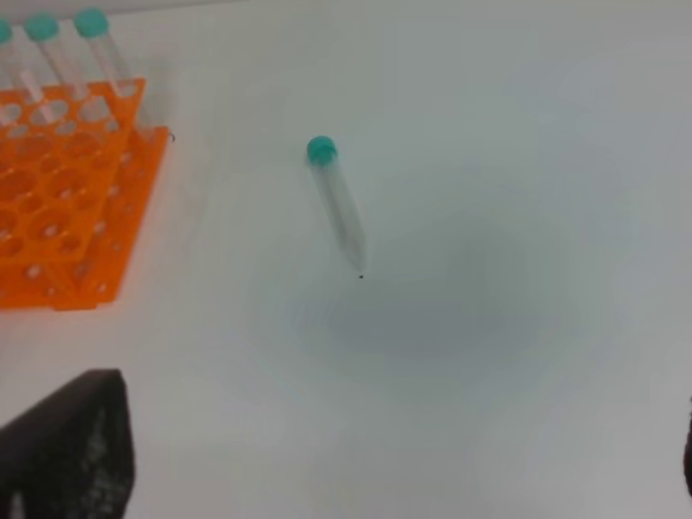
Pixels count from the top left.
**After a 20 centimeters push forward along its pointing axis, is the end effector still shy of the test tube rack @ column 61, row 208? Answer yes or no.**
Yes

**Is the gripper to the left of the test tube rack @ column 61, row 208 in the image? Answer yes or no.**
No

